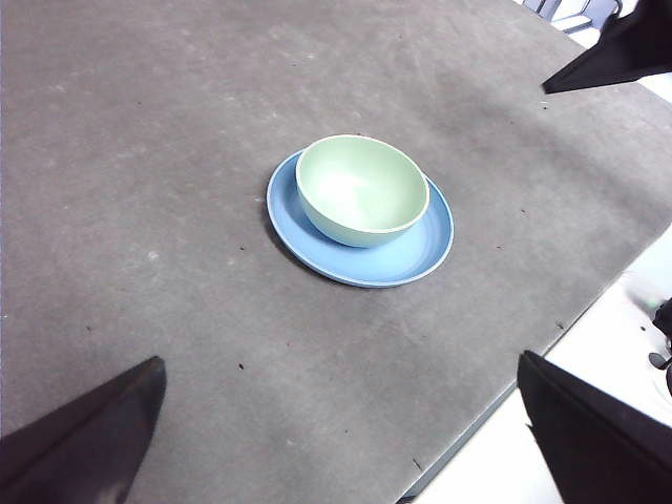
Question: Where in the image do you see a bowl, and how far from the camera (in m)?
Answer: (x=362, y=189), 0.530 meters

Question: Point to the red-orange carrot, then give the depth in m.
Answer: Not in view

